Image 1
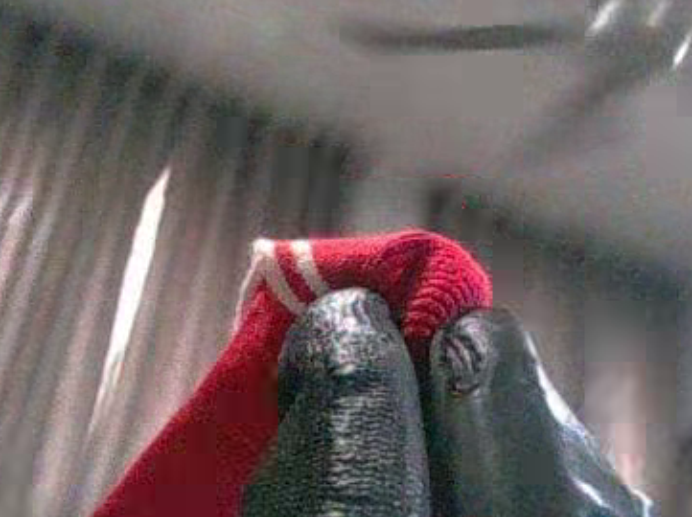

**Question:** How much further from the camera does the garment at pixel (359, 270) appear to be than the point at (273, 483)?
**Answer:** About 0.036 metres further away.

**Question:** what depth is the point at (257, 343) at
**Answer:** I'd estimate 0.107 metres.

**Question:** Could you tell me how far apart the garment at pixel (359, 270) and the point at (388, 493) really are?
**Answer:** Around 0.043 metres, point to point.

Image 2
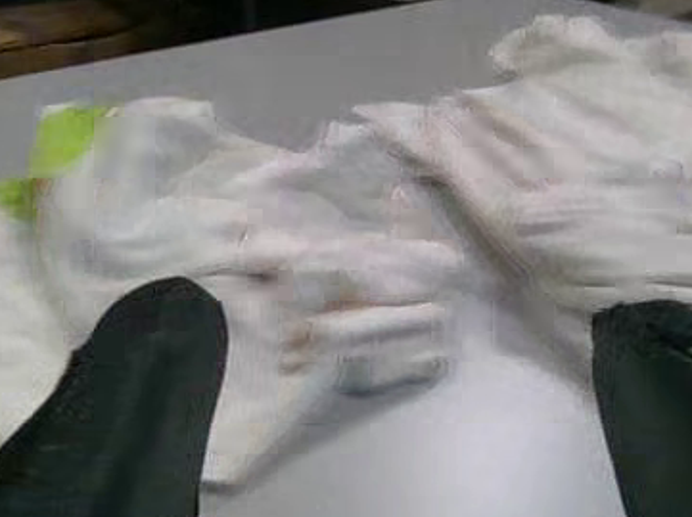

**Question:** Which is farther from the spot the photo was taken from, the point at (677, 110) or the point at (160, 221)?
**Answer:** Farther: the point at (677, 110)

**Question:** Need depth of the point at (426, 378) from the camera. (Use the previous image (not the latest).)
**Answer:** Somewhere near 0.082 metres.

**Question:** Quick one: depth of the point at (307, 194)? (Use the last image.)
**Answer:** That's 0.370 metres.

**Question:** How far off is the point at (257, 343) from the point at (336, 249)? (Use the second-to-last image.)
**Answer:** About 0.017 metres apart.

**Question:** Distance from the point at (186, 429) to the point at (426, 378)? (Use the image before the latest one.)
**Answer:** 0.042 metres or so.

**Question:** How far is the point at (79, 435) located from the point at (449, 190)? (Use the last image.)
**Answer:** It comes to 0.417 metres.

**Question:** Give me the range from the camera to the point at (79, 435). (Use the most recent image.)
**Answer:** The camera is 0.066 metres from the point at (79, 435).

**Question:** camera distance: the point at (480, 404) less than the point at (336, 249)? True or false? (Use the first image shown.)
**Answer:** true

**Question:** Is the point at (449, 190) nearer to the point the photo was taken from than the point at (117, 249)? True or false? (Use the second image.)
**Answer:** false

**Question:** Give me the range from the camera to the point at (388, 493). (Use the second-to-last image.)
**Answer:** Roughly 0.061 metres.

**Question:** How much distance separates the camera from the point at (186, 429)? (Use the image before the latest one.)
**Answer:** It's 0.108 metres away.

